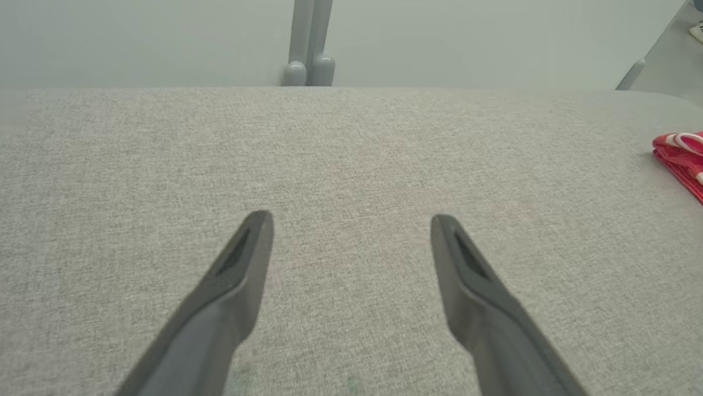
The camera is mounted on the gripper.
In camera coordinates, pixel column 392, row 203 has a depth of 24 centimetres.
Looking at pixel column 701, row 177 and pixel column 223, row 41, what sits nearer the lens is pixel column 701, row 177.
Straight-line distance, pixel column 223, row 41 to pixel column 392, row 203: 44 centimetres.
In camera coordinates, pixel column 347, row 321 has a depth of 18 centimetres.
